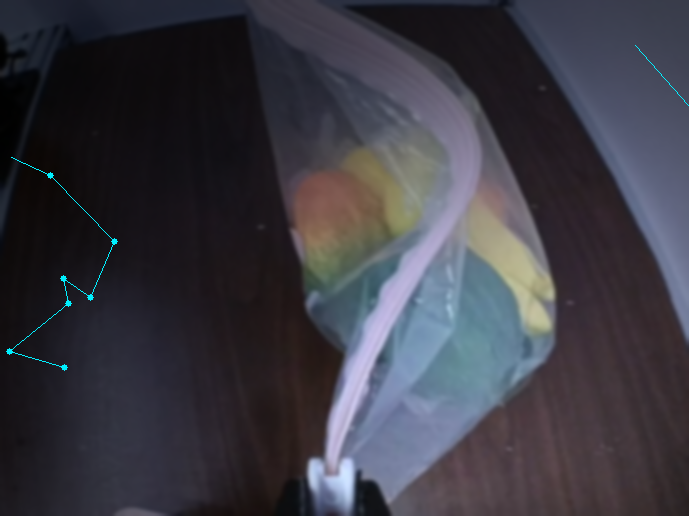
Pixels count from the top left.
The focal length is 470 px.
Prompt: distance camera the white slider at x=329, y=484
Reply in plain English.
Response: The z-distance from the camera to the white slider at x=329, y=484 is 8.7 cm.

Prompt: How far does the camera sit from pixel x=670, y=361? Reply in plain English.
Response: Pixel x=670, y=361 has a depth from the camera of 39.0 cm.

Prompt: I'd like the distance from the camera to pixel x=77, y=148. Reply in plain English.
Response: The camera sees pixel x=77, y=148 at a depth of 47.3 cm.

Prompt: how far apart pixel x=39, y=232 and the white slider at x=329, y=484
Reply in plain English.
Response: Taking depth into account, pixel x=39, y=232 and the white slider at x=329, y=484 are 46.1 cm apart.

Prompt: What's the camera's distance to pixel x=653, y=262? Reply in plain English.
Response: The camera depth at pixel x=653, y=262 is 44.3 cm.

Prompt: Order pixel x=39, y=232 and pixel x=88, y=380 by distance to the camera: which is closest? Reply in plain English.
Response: Of pixel x=39, y=232 and pixel x=88, y=380, the shallower in depth is pixel x=88, y=380.

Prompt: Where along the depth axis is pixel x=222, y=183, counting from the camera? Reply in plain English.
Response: Pixel x=222, y=183 appears at a camera distance of 45.7 cm.

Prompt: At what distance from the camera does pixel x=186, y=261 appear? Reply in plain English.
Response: By my estimate, pixel x=186, y=261 is 41.4 cm from the camera.

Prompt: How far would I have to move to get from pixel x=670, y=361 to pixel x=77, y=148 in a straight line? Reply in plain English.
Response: The actual distance between pixel x=670, y=361 and pixel x=77, y=148 is close to 67.7 cm.

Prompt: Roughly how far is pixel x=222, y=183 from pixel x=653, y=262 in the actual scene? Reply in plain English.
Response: The segment joining pixel x=222, y=183 and pixel x=653, y=262 has a length of 46.7 cm.

